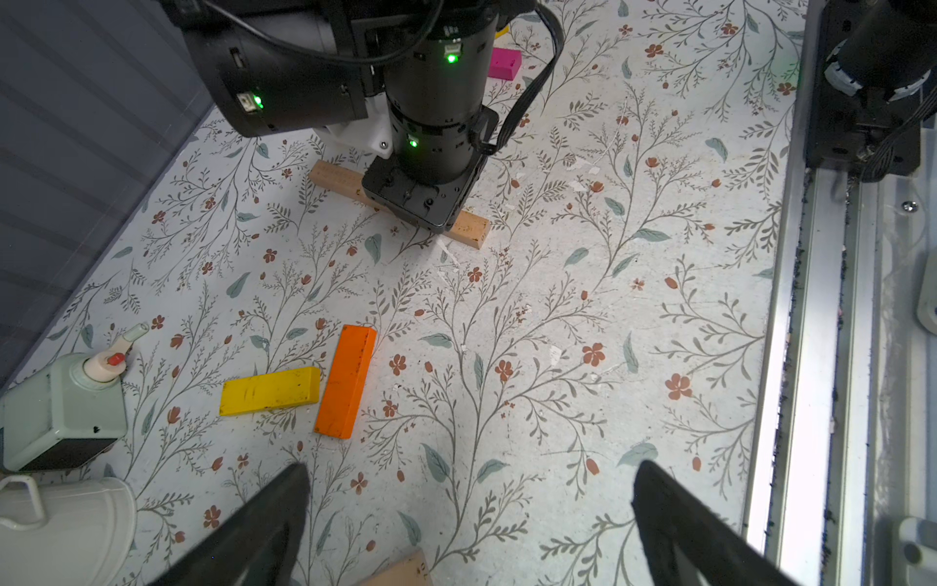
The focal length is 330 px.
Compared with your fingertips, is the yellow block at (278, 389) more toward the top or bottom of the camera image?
The yellow block at (278, 389) is nearer the top of the camera image than the fingertips.
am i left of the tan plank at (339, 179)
no
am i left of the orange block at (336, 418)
no
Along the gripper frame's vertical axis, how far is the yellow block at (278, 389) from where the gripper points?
Go 0.117 meters down.
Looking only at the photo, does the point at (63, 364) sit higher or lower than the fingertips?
In the photo, the point at (63, 364) appears higher than the fingertips.
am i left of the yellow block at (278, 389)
no
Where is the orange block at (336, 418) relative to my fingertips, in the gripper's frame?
Shift 0.110 meters left, 0.124 meters down and 0.138 meters forward.
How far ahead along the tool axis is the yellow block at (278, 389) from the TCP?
0.162 meters ahead.
